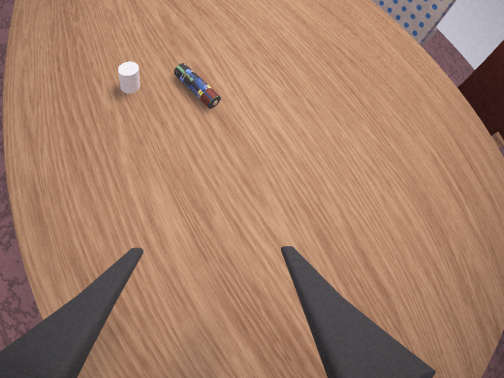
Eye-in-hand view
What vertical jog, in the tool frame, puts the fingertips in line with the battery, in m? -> up: 0.103 meters
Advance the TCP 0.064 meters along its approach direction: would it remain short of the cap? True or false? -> true
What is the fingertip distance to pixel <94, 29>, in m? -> 0.368 meters
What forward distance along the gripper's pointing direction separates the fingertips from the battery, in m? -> 0.174 meters
